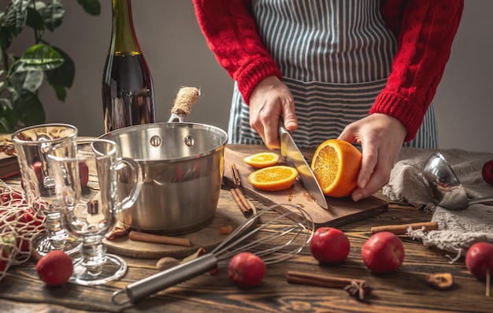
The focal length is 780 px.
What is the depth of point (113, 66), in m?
1.16
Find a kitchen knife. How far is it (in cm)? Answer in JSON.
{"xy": [300, 165], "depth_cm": 106.5}
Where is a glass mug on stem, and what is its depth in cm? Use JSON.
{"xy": [94, 202], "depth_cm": 82.7}
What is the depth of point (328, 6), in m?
1.22
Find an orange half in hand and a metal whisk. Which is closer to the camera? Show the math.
Orange half in hand: at (336, 167), depth ≈ 100.8 cm
Metal whisk: at (230, 247), depth ≈ 86.8 cm
Comparison: 86.8 < 100.8
Closer to the camera: metal whisk
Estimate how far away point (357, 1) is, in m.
1.21
